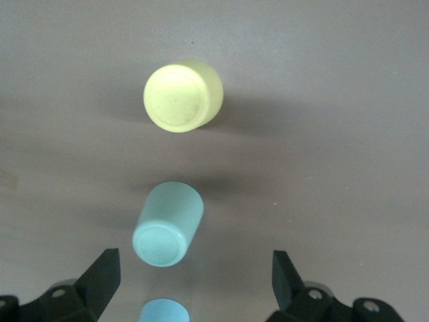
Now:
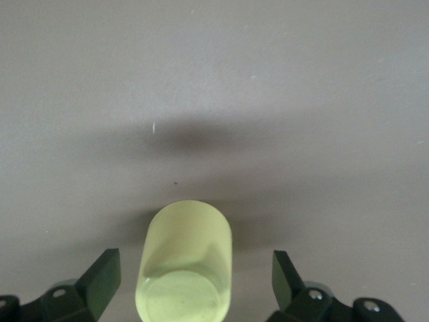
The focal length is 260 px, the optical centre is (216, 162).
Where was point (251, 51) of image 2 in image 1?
out of view
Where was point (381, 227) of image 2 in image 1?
[340, 133]
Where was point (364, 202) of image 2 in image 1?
[334, 107]
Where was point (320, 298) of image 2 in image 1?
on the gripper
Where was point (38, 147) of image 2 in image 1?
out of view
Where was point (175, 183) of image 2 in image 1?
[191, 41]
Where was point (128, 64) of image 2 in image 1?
out of view
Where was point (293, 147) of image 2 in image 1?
[292, 41]
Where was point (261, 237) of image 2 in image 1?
[245, 109]
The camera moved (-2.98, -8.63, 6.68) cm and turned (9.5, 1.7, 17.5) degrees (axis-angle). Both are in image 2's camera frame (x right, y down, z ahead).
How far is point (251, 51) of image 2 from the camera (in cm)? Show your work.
Match in image 1: out of view, so can't triangulate
Estimated depth: about 21.3 cm
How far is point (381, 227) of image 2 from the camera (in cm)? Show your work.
Match in image 1: (340, 133)
Lens distortion: small
Corrected for the turn = (340, 133) rotated by (-9.5, -1.7, -17.5) degrees = (321, 142)
Disparity in y = 142 - 227 = -85 px
Pixels from centre = 142 - 162 = -20 px
Depth = (focal length * move down - pixels from centre * move ahead) / disparity = (260 * (-8.63) - (-20) * 6.68) / (-85) = (-2243.8 - (-133.6)) / (-85) = -2110.2 / (-85) = 24.8 cm
